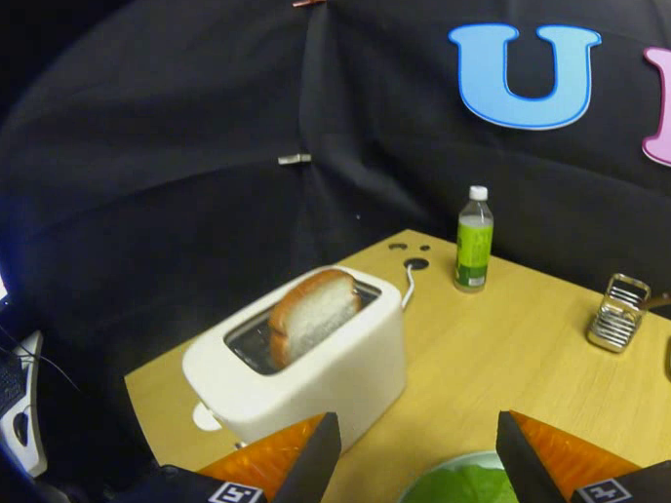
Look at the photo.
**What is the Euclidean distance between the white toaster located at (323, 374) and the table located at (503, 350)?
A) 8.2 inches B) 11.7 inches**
B

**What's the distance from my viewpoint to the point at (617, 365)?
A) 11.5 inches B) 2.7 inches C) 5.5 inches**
A

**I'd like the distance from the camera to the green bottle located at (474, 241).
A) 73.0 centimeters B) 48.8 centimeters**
B

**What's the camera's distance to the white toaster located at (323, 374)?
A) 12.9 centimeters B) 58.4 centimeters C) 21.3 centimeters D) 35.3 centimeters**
C

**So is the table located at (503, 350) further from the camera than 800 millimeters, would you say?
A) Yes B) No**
B

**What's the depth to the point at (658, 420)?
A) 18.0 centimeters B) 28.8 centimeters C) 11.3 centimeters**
A

